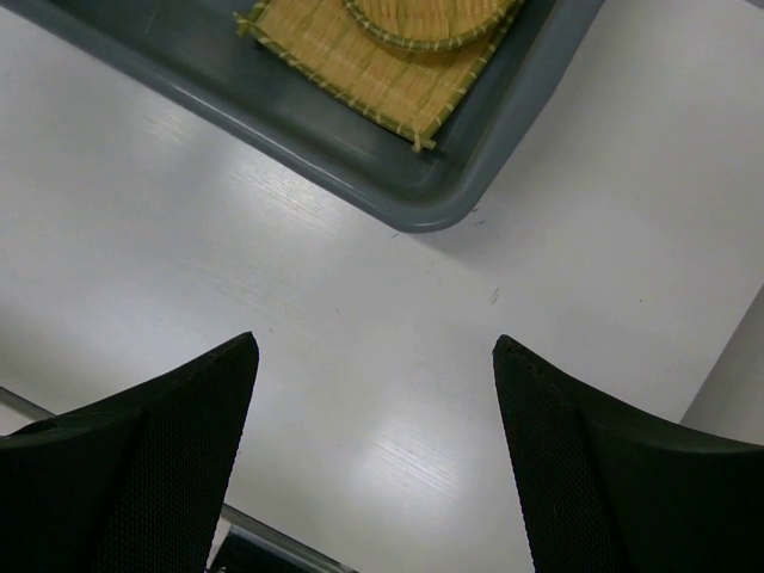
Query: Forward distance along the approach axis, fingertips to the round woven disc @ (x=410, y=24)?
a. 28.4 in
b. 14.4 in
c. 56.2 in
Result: b. 14.4 in
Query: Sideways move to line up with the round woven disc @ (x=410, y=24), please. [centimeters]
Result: 1.9 cm to the right.
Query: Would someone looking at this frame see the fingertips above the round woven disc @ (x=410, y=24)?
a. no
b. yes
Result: a. no
